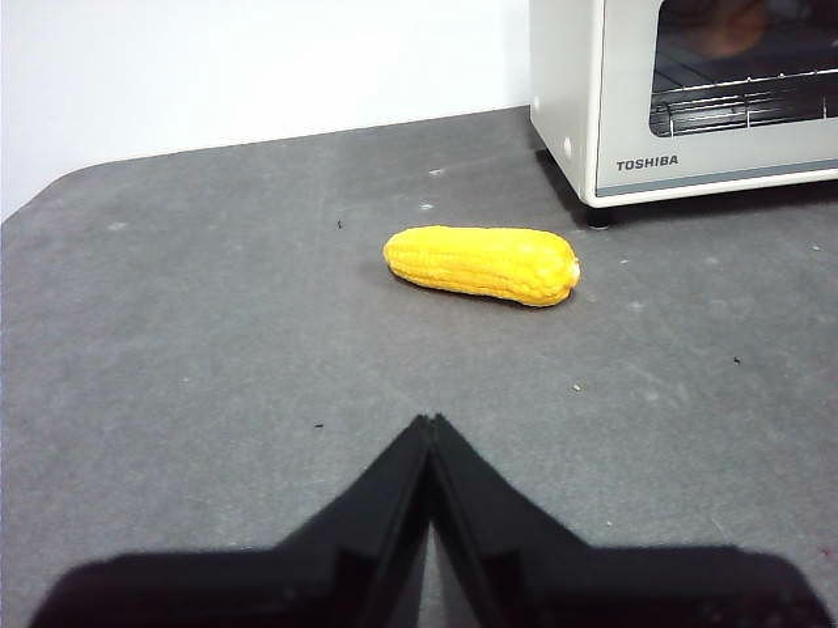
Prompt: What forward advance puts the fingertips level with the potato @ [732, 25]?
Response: 0.287 metres

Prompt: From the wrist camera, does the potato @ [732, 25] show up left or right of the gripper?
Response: right

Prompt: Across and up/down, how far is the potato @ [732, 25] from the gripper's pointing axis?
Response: right 0.179 metres / up 0.108 metres

